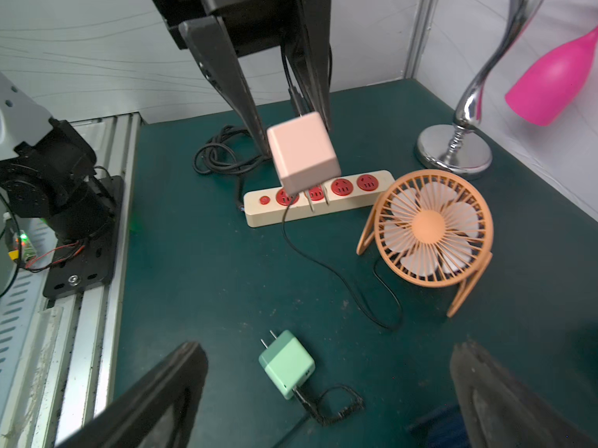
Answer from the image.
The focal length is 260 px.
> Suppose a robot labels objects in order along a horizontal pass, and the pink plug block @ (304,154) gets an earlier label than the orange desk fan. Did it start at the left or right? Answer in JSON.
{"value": "left"}
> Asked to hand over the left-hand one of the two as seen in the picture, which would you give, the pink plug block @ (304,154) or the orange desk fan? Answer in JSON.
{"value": "the pink plug block"}
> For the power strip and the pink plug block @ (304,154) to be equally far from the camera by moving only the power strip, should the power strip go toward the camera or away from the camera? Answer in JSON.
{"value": "toward the camera"}
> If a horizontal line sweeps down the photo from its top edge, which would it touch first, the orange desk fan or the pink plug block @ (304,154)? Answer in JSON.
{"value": "the pink plug block"}
